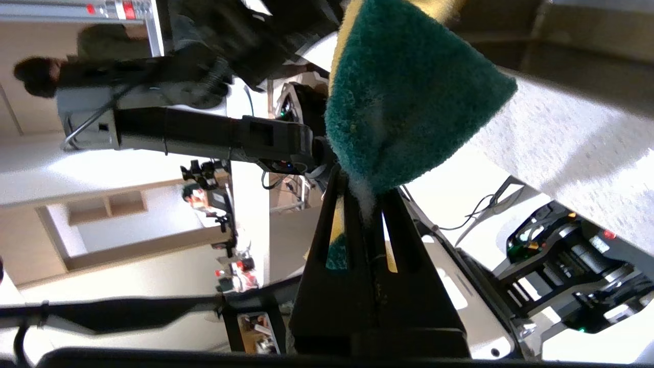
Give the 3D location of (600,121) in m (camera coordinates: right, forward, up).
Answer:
(0.232, 0.283, 0.053)

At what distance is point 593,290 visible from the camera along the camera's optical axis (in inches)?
34.63

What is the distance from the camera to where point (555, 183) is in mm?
326

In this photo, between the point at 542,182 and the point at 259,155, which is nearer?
the point at 542,182

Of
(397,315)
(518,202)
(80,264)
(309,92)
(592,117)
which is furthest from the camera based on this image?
(80,264)

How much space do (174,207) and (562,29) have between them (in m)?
4.795

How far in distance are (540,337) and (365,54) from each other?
1.257 meters

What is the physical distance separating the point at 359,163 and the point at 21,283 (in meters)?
4.176

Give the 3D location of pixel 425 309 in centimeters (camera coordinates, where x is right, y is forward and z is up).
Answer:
(2.2, 7.6, -2.9)

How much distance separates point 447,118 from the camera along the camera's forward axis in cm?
9.3

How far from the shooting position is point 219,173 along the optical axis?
2.467m

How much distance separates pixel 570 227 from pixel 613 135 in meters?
0.803

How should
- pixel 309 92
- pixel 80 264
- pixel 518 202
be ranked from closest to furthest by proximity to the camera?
pixel 518 202, pixel 309 92, pixel 80 264

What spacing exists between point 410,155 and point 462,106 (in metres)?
0.019

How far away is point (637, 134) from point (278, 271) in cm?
163.5

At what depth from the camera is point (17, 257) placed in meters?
2.926

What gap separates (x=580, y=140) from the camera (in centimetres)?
29.9

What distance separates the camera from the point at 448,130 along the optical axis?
0.094 meters

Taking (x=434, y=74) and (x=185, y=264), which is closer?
(x=434, y=74)

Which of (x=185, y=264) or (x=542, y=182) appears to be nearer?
(x=542, y=182)

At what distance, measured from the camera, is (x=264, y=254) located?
1665 millimetres

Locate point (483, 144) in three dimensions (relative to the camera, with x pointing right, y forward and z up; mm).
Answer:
(183, 393, 47)

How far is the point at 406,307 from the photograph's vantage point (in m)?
0.076
